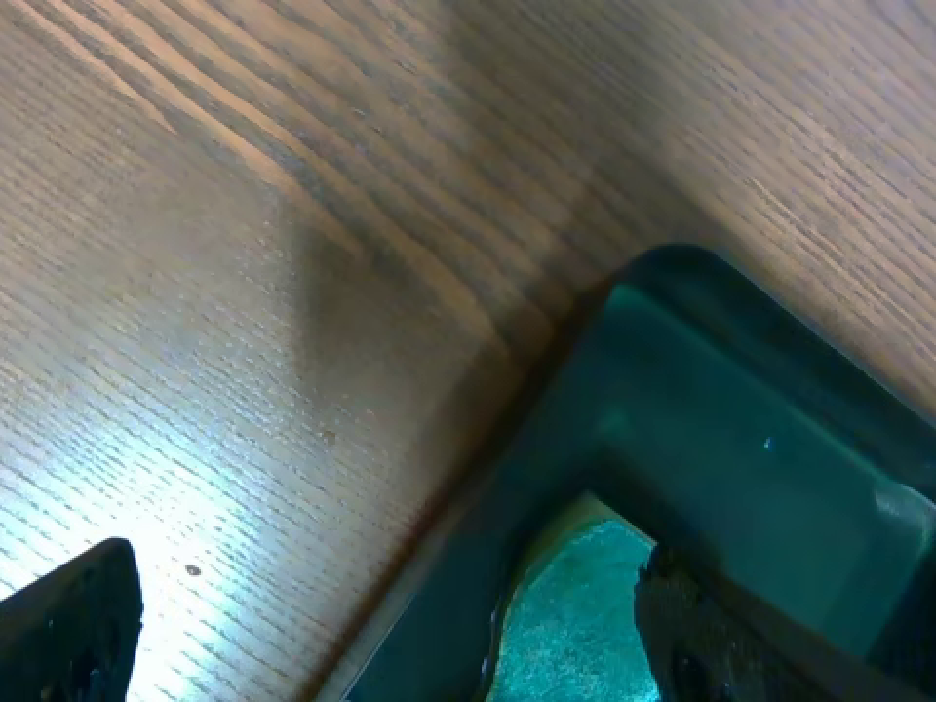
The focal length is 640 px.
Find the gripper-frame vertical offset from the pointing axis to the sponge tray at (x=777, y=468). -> down 7.0 cm
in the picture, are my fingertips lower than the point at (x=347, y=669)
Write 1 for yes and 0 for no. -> 0
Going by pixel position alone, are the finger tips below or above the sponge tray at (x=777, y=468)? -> below
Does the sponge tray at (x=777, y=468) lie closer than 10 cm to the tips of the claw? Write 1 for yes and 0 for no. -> 0
